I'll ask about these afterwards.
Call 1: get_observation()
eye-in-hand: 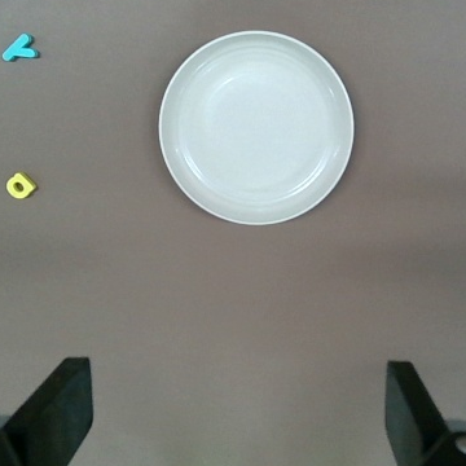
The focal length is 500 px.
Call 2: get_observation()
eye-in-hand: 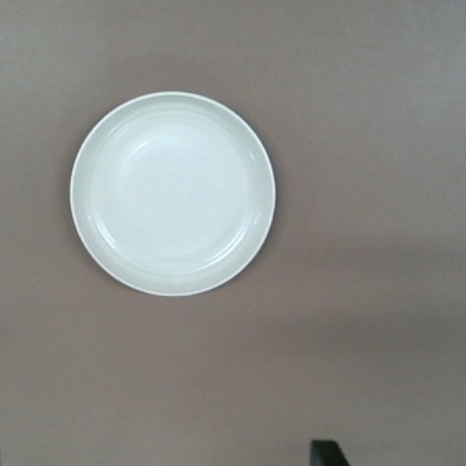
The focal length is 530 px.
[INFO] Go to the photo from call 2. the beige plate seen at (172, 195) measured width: 199mm
